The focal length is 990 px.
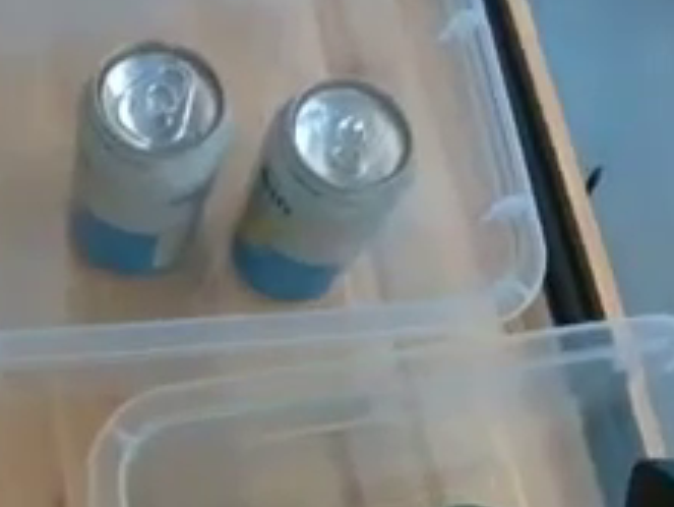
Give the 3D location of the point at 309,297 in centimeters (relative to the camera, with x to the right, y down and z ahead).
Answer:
(-1.5, 2.3, 51.1)

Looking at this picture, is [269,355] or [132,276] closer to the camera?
[269,355]

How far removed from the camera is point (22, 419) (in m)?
0.457

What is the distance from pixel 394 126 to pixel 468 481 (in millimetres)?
192

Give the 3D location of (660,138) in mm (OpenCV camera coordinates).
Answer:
(536, -188, 1765)

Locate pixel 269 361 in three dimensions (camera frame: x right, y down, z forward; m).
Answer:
(-0.025, 0.039, 0.352)

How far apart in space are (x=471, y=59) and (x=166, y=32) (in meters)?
0.205

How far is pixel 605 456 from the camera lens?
21.22 inches

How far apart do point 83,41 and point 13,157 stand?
0.081m

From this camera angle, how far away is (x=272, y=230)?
17.81 inches

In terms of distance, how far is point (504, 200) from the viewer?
412mm

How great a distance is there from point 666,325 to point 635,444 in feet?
0.521

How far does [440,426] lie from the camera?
1.702 feet

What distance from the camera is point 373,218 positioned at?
1.430 ft

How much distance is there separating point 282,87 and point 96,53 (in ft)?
0.347

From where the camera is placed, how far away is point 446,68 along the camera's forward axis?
17.51 inches

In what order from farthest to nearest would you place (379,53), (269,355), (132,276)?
(379,53) → (132,276) → (269,355)

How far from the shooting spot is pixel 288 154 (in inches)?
16.51

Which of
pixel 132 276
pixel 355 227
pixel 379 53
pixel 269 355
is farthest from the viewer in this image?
pixel 379 53

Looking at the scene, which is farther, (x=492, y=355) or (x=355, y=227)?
(x=355, y=227)

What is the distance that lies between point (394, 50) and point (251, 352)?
12.04 inches

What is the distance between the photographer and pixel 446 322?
0.379 meters

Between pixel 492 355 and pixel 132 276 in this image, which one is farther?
pixel 132 276
